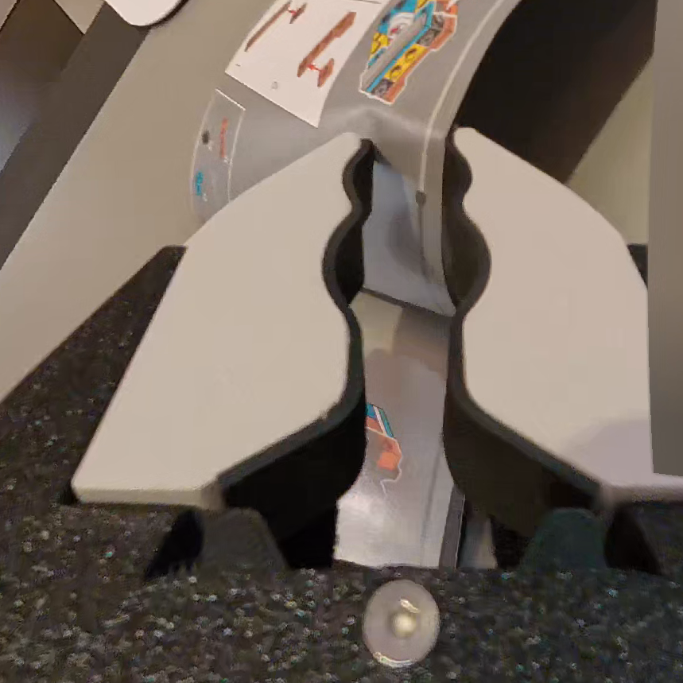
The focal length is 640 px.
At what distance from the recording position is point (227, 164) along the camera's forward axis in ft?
0.618

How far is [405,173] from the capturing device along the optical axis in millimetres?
130

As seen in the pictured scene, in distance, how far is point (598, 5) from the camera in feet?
0.534

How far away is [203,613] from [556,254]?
0.204 ft

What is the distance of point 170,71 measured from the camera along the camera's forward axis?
0.904ft

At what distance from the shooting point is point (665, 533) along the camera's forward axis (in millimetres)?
63

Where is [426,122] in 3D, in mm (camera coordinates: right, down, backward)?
(17, -44, -120)

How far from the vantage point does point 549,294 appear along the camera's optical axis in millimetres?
85

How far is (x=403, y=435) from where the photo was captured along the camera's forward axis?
0.580 ft

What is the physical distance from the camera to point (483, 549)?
18.7 cm

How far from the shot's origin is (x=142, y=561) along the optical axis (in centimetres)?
6.6

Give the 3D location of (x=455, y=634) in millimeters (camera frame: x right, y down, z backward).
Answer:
(9, 21, -56)

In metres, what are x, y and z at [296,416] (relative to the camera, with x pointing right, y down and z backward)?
(-0.004, 0.007, -0.075)
